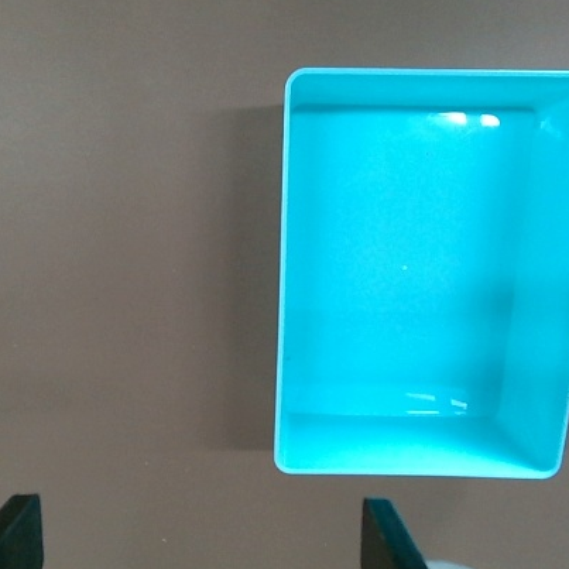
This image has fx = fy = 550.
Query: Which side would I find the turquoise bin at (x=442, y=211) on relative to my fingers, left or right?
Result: Right, I think.
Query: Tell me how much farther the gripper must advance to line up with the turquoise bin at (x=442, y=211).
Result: Estimated 35.6 centimetres.
